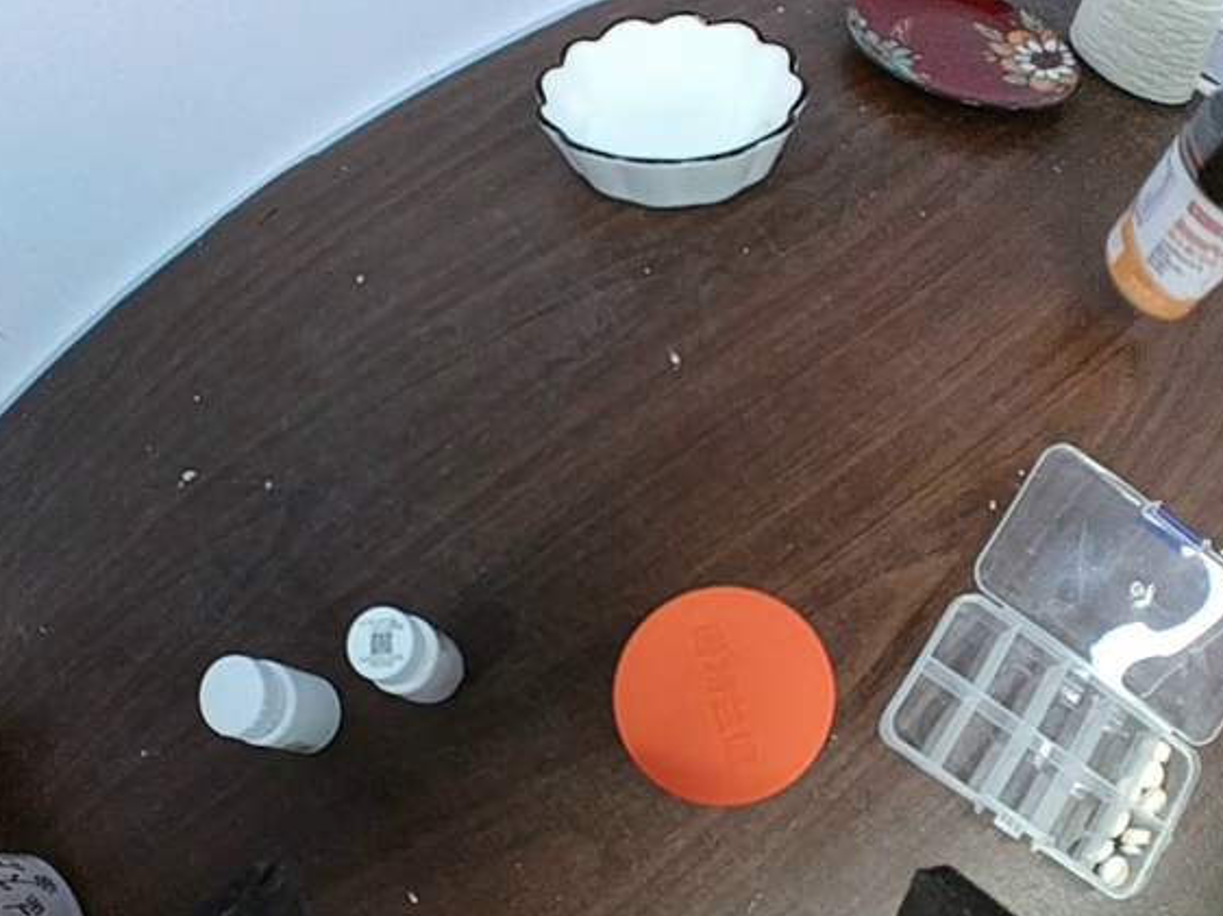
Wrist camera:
the orange-capped bottle est. width (millimeters) ... 51
distance camera to the orange-capped bottle (millimeters) ... 164
